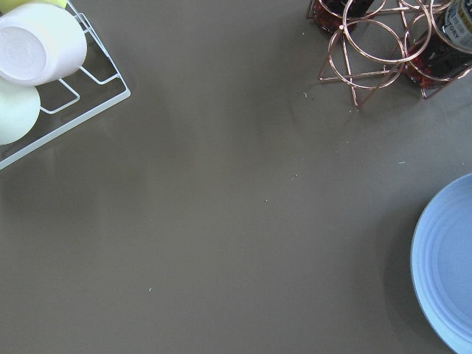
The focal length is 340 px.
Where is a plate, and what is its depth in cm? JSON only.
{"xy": [446, 273], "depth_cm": 40.1}
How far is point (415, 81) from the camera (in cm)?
43.3
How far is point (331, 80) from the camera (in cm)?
45.0
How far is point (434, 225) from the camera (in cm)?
40.2
